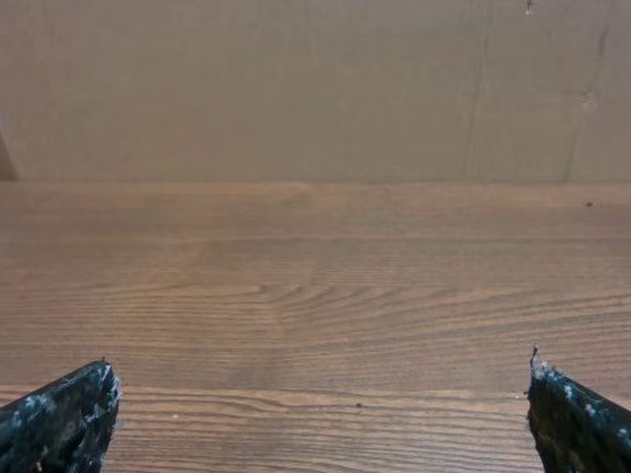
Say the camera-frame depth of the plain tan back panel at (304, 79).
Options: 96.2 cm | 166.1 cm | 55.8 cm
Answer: 55.8 cm
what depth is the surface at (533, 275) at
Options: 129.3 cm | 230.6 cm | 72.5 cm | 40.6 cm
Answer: 40.6 cm
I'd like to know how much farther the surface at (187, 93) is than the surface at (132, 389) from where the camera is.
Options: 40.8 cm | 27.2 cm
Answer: 27.2 cm
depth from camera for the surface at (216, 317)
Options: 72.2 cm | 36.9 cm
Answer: 36.9 cm
